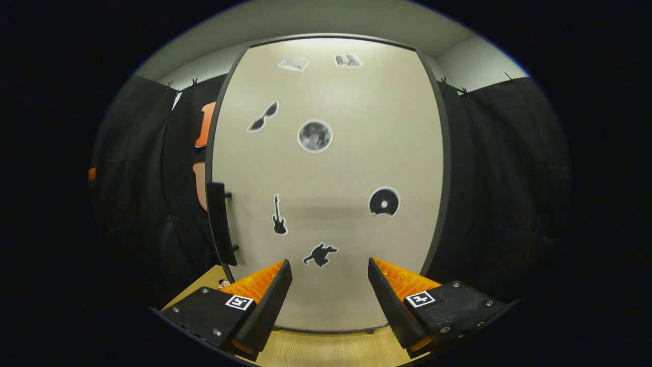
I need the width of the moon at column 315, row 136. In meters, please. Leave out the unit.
0.051

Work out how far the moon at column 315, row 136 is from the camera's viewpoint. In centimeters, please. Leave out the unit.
21.8

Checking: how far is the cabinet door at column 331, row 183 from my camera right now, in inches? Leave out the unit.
8.9

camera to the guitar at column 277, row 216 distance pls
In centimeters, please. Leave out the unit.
23.1

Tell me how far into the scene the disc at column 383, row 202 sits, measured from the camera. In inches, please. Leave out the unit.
9.0

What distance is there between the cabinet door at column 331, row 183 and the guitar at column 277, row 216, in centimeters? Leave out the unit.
9.7

